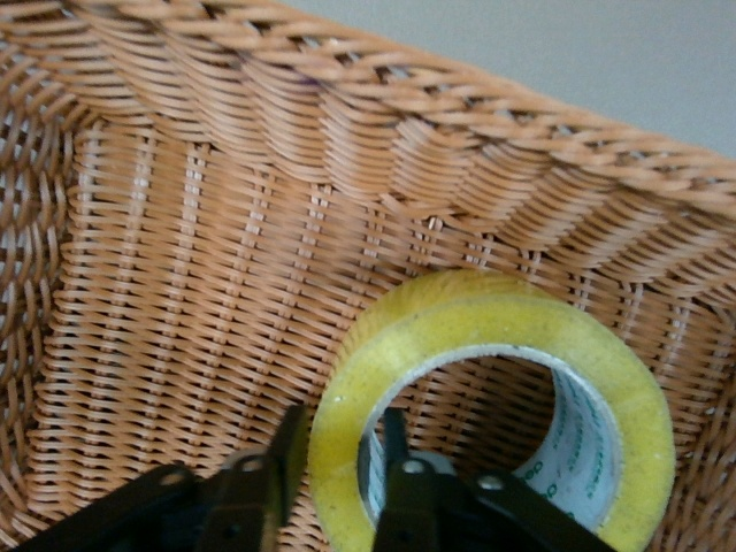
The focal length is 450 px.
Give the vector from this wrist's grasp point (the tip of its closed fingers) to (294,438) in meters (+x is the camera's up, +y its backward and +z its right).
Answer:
(0.012, 0.024, -0.014)

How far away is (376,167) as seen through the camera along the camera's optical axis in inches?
6.07

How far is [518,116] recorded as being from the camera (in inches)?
4.70

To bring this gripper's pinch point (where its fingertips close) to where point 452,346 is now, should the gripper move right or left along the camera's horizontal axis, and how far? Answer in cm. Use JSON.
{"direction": "right", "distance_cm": 3.4}

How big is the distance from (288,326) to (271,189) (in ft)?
0.182

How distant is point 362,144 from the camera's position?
0.142 metres

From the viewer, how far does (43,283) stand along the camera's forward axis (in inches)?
6.88

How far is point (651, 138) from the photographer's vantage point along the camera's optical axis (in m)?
0.117

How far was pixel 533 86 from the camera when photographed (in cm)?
17.4

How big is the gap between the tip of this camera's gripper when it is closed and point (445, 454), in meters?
0.053

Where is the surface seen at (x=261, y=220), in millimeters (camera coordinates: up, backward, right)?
(24, -177, -44)

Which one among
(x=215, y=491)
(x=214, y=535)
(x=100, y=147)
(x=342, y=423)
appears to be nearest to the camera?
(x=214, y=535)

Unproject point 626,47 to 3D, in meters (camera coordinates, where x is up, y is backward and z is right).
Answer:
(0.091, -0.172, 0.099)

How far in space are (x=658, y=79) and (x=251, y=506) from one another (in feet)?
0.671

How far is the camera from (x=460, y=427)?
7.49 inches

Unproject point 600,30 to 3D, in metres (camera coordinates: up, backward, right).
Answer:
(0.097, -0.171, 0.089)

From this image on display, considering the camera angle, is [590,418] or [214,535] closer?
[214,535]

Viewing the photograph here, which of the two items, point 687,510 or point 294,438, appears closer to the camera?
point 294,438

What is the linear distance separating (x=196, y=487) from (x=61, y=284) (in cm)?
11.8

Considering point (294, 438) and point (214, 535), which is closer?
point (214, 535)

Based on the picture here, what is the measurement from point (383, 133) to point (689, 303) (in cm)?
14.4

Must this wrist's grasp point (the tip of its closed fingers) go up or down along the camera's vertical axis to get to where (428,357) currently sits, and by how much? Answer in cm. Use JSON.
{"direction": "up", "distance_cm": 4.0}

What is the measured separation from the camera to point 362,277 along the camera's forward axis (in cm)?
18.1

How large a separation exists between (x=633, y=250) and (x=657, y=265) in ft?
0.047

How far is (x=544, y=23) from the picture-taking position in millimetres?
170

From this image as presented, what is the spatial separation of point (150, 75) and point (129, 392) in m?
0.127

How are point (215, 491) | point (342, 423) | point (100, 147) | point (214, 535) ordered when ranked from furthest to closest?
1. point (100, 147)
2. point (342, 423)
3. point (215, 491)
4. point (214, 535)
